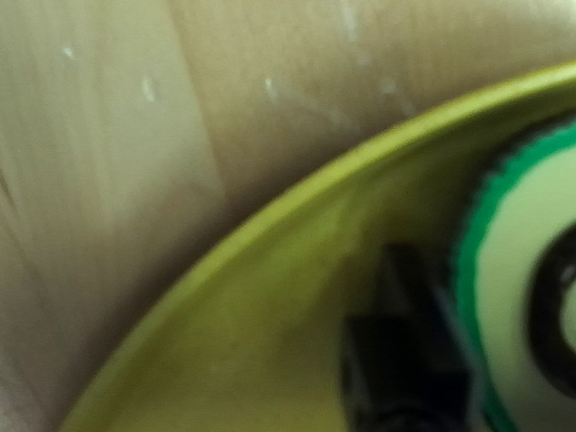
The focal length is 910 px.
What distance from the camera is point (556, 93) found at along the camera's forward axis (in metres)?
0.14

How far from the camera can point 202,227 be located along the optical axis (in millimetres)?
157

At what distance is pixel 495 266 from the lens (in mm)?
136

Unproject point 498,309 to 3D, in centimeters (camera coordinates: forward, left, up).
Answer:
(13.8, -3.1, -1.4)

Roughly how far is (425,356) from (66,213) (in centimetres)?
6.7

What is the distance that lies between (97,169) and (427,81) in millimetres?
57

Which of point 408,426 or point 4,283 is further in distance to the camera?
point 4,283

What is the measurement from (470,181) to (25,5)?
3.07 inches

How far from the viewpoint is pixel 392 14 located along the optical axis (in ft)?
0.51

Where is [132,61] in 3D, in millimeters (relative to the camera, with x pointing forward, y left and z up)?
(150, 26, 25)

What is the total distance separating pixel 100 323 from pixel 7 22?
0.05m

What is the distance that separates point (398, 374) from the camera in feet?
0.42

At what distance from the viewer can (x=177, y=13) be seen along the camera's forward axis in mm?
149

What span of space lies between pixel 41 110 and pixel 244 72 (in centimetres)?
3.4

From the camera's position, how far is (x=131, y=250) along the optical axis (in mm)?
156

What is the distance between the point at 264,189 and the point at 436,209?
0.03 meters

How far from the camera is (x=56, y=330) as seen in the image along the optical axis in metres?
0.16

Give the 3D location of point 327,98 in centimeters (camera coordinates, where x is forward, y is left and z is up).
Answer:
(15.5, -0.6, 1.9)

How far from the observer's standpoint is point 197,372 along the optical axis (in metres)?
0.16
